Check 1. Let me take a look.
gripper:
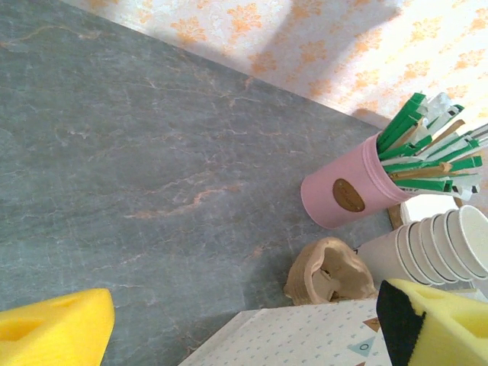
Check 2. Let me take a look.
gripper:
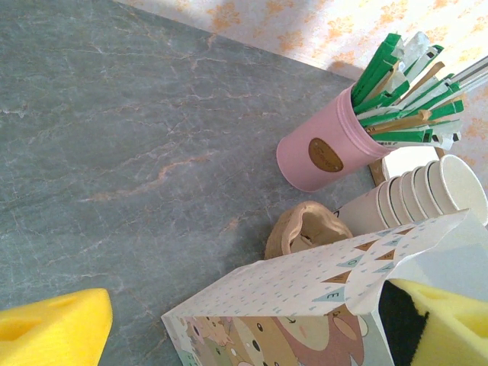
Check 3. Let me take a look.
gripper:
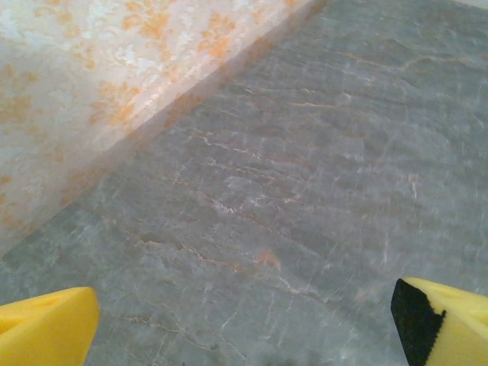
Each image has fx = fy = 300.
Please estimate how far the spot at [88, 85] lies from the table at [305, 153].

206 mm

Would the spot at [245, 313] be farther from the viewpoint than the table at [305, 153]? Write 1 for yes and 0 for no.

0

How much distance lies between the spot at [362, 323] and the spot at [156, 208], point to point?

184 mm

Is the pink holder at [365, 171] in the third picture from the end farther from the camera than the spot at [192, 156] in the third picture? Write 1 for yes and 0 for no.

1

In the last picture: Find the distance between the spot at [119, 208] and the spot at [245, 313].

144 mm

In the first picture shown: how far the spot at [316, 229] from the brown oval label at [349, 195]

93 mm

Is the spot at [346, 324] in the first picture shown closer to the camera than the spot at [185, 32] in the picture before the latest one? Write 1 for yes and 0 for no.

1

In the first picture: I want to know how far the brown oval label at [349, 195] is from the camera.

436 mm

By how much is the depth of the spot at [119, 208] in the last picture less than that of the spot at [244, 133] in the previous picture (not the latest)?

203 mm

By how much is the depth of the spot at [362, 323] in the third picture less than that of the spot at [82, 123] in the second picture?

152 mm

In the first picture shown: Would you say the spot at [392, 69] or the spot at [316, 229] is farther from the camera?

the spot at [392, 69]

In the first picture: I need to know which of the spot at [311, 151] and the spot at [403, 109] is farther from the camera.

the spot at [311, 151]

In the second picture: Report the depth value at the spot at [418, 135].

312 mm

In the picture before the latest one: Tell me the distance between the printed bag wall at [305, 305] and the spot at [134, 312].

232 mm

